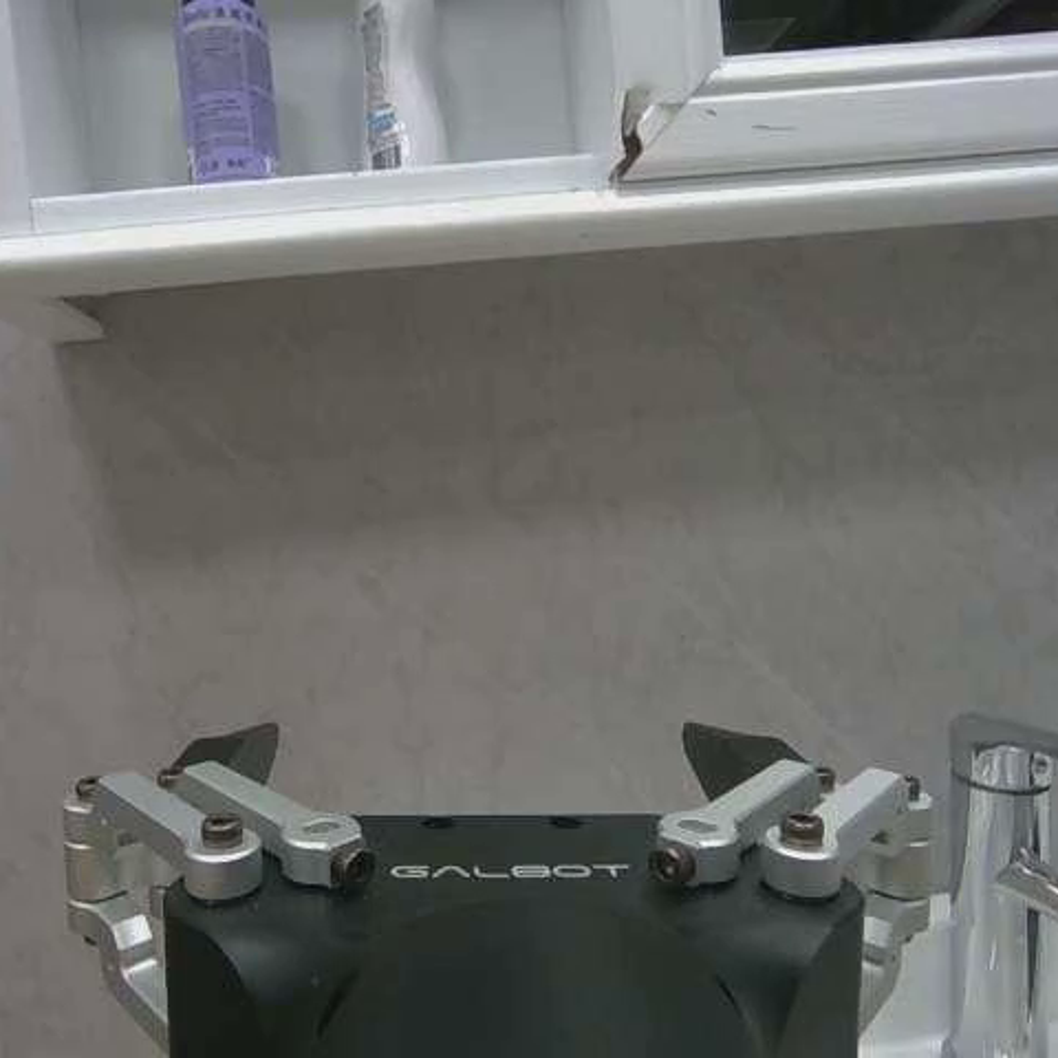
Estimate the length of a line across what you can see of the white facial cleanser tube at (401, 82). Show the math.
Physical span: about 3.5 cm
Opposite edges: (366, 85), (435, 81)
Span in the image = sqrt((435 - 366)^2 + (85 - 81)^2) = 69 px
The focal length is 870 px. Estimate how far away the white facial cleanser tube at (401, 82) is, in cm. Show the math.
Distance = focal length * physical span / span in the image = 870 * 3.5 / 69 = 44.1 cm
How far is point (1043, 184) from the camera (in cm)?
38.3
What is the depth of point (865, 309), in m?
0.499
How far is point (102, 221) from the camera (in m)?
0.379
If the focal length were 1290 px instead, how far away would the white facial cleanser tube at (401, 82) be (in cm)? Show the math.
Distance = focal length * physical span / span in the image = 1290 * 3.5 / 69 = 65.4 cm
